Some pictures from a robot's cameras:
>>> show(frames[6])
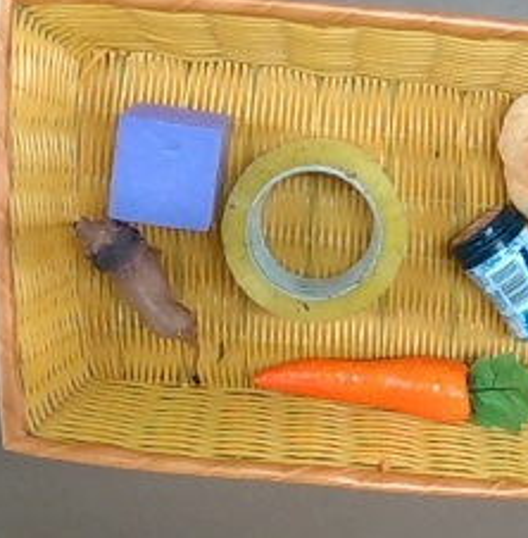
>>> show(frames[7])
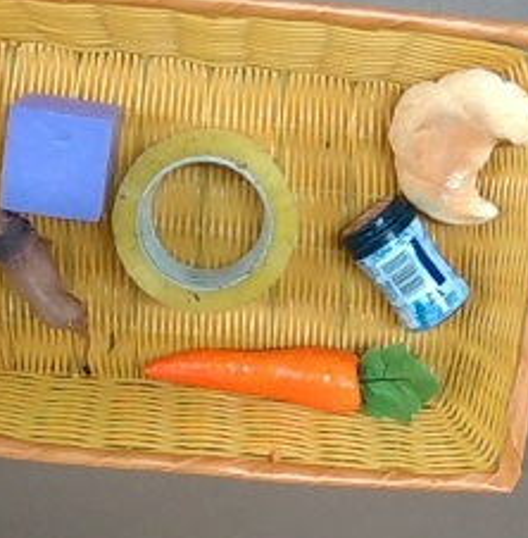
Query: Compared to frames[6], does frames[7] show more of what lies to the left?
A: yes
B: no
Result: B
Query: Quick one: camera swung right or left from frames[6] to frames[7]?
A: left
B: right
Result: B
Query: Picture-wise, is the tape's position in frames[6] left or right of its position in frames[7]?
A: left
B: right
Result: B
